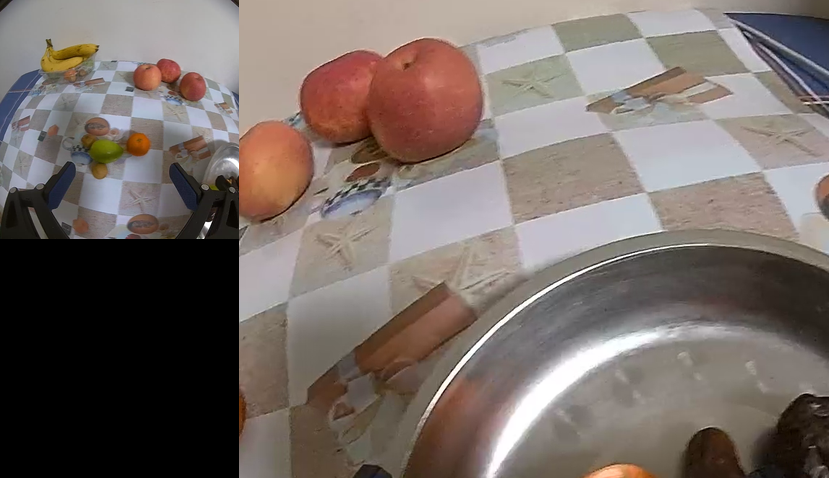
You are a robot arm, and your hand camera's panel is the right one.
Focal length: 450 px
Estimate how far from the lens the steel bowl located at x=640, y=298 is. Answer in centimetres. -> The steel bowl located at x=640, y=298 sits about 16.8 cm away.
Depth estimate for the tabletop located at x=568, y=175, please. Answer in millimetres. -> The depth is 234 mm.
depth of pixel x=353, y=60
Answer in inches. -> That's 11.6 in.
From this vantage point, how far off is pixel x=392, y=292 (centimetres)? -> Roughly 20.9 cm from the viewpoint.
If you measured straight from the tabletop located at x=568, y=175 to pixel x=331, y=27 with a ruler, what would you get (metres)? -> Approximately 0.285 m.
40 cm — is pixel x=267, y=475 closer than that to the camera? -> yep
